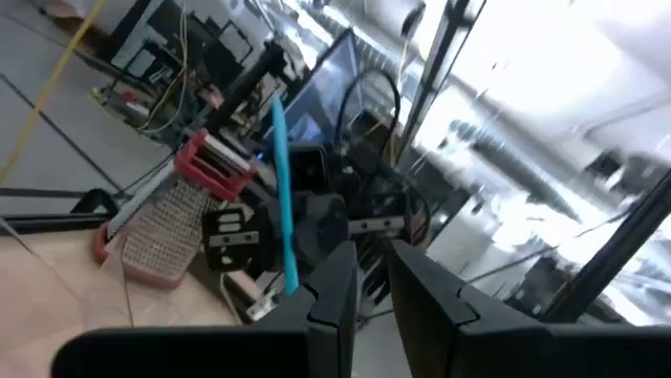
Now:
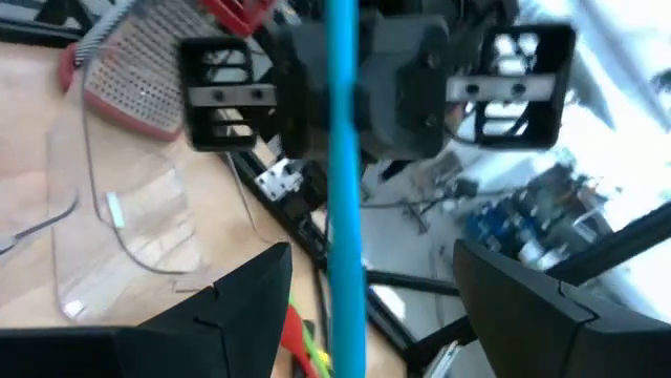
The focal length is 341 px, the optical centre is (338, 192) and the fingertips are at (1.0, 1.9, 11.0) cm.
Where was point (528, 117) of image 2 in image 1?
[401, 237]
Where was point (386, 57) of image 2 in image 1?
[312, 215]
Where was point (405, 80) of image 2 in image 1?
[321, 226]
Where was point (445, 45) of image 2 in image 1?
[342, 207]
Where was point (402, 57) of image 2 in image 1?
[320, 215]
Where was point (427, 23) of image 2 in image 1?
[330, 197]
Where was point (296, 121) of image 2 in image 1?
[270, 251]
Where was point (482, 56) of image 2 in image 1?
[370, 208]
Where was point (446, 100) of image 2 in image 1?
[349, 233]
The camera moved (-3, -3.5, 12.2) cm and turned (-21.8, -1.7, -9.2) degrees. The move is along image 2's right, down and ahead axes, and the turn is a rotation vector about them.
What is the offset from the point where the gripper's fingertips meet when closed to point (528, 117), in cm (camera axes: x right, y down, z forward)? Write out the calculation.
Match in image 1: (401, 237)
Lens distortion: small
Corrected for the turn = (401, 237) rotated by (21.8, 1.7, 9.2) degrees = (415, 116)
Shift in x = 415 - 528 = -113 px
Pixels from centre = 415 - 338 = 77 px
Depth = (focal length · move right - pixels from centre · move ahead) / shift = (341 · (-3) - 77 · 12.2) / (-113) = (-1023 - 939.4) / (-113) = -1962.4 / (-113) = 17.4 cm
Right of the camera ≈ 9.9 cm
Down from the camera ≈ -3.9 cm
From the fingertips = (right, down, depth) - fingertips = (9.9, -3.9, 17.4) - (1.0, 1.9, 11.0) = (8.9, -5.8, 6.4) cm
Would the fingertips close on that exact spot? no
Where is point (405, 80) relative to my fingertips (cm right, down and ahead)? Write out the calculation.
Match in image 1: (321, 226)
Lens distortion: small
Corrected for the turn = (321, 226) rotated by (21.8, 1.7, 9.2) degrees = (336, 92)
Shift in x = 336 - 405 = -69 px
Pixels from centre = 336 - 338 = -2 px
Depth = (focal length · move right - pixels from centre · move ahead) / shift = (341 · (-3) - (-2) · 12.2) / (-69) = (-1023 - (-24.4)) / (-69) = -998.6 / (-69) = 14.5 cm
Right of the camera = (x - centre x) · depth / focal length = (405 - 338) · 14.5 / 341 = 2.8 cm
Down from the camera = (y - centre y) · depth / focal length = (80 - 192) · 14.5 / 341 = -4.8 cm
From the fingertips = (right, down, depth) - fingertips = (2.8, -4.8, 14.5) - (1.0, 1.9, 11.0) = (1.8, -6.7, 3.5) cm
Would the fingertips close on that exact spot? no
